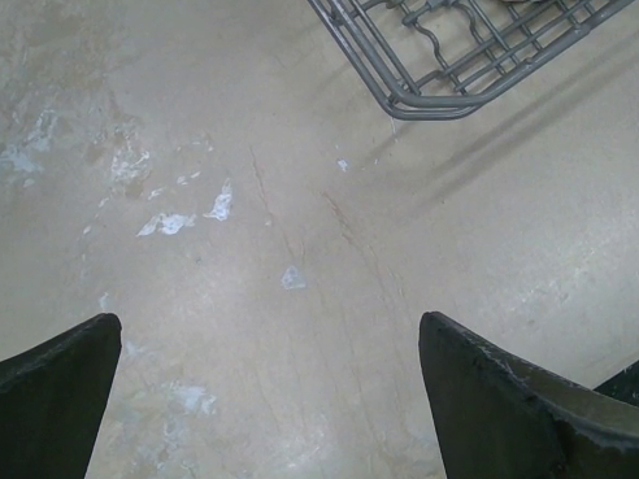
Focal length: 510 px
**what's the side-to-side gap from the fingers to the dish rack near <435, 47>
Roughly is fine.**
10 centimeters to the right

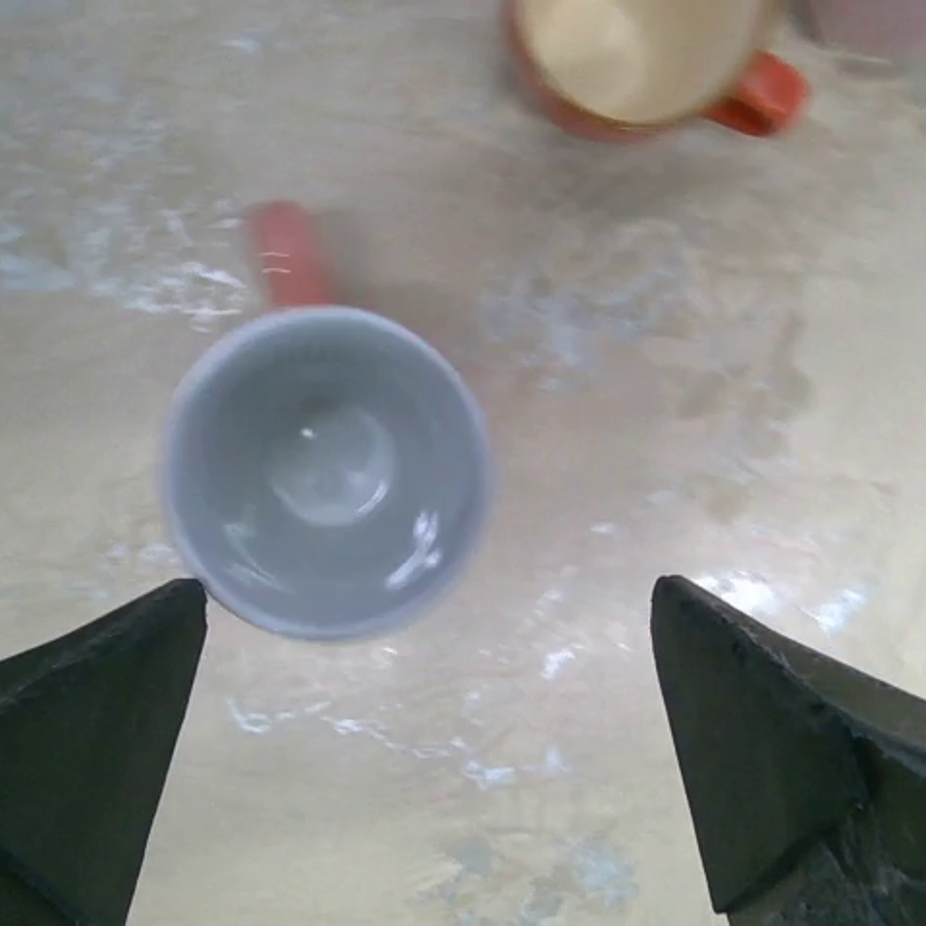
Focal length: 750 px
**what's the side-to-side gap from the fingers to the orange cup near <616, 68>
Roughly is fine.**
5 centimeters to the right

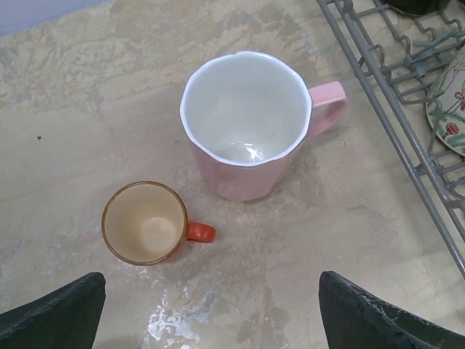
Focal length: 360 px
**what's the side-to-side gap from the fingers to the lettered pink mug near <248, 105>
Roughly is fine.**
2 centimeters to the right

